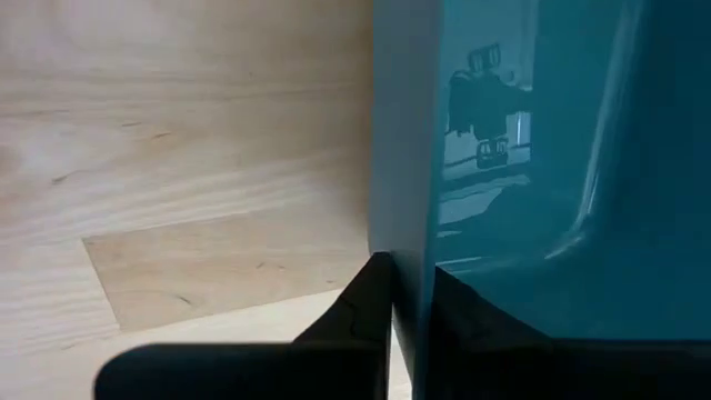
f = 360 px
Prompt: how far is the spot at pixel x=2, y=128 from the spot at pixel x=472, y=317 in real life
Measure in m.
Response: 0.148

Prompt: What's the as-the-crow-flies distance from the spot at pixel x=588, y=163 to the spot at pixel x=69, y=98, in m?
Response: 0.229

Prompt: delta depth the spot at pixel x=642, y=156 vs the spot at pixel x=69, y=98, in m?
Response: 0.062

